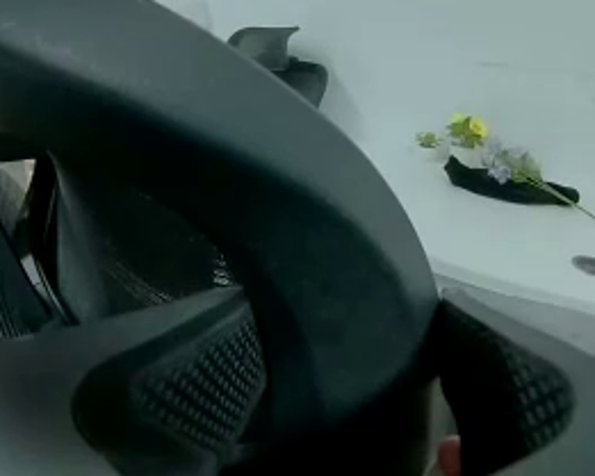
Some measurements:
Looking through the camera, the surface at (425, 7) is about 939 millimetres away.
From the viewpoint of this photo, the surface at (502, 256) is 579 millimetres away.
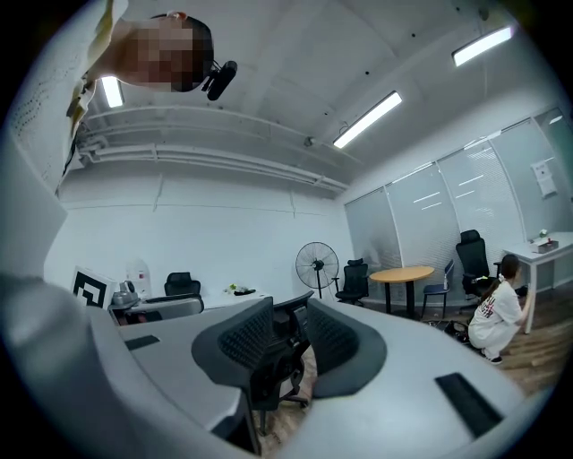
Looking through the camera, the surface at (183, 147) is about 1674 millimetres away.
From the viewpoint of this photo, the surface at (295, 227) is 3191 millimetres away.
